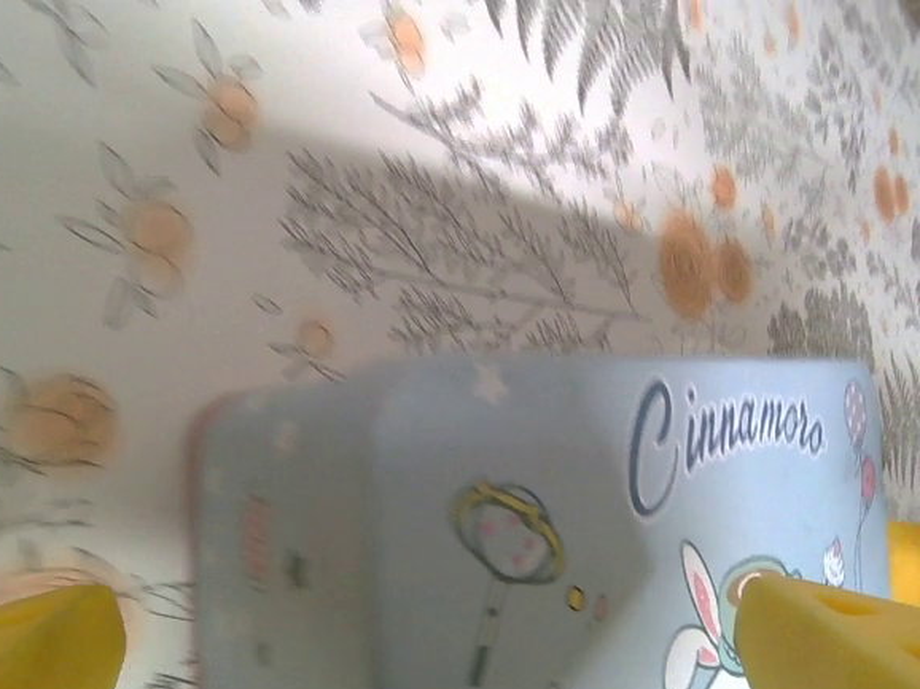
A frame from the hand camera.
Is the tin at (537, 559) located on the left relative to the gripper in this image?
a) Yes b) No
b)
